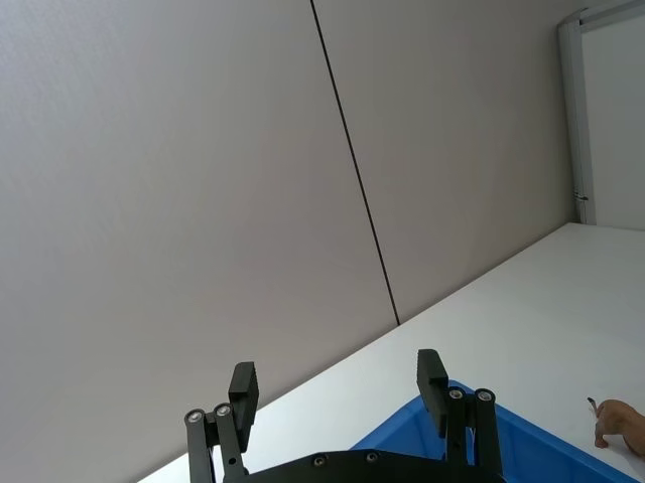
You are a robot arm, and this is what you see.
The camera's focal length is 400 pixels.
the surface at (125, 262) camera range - 42.9 cm
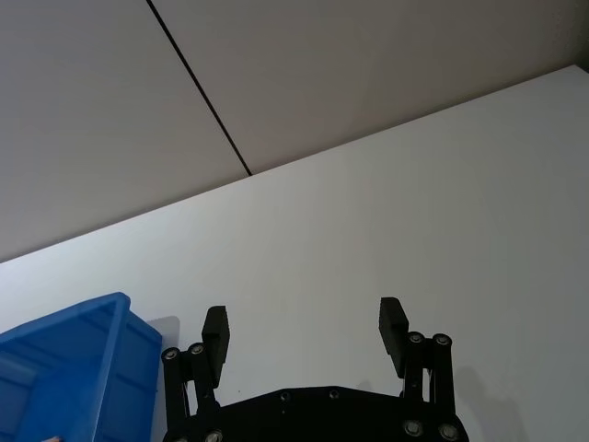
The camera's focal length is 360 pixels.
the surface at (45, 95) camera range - 41.5 cm
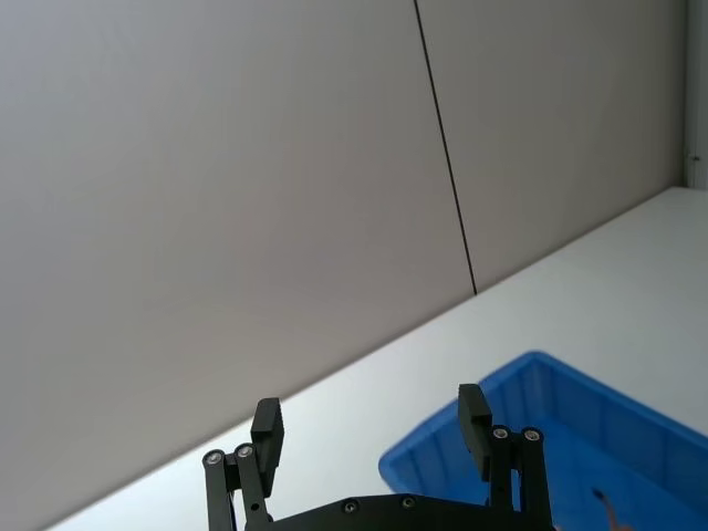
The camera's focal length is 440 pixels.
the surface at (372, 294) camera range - 56.5 cm
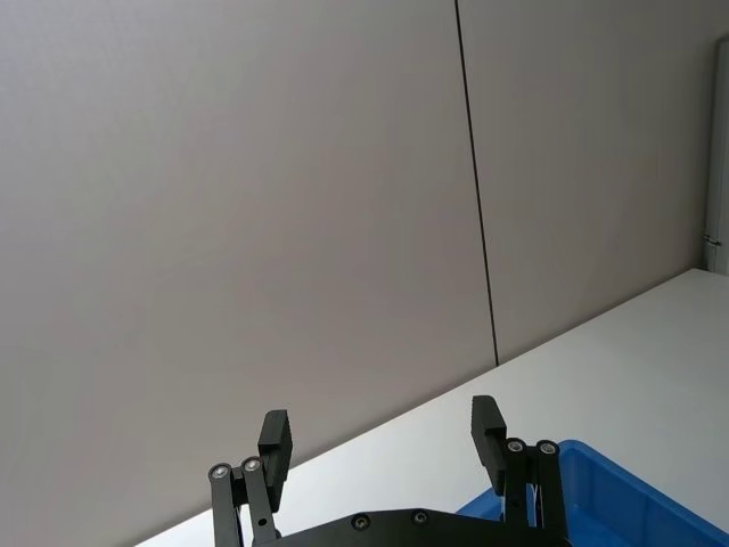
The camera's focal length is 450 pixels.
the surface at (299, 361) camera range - 50.2 cm
